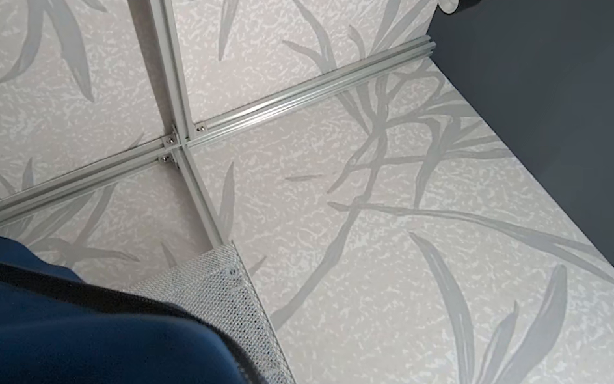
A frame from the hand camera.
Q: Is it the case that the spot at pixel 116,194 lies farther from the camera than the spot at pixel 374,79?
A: nope
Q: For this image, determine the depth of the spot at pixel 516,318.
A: 765 mm
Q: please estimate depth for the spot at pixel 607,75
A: 2897 mm
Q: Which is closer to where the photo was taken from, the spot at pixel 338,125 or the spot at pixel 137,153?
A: the spot at pixel 137,153
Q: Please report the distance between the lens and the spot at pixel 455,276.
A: 787 mm
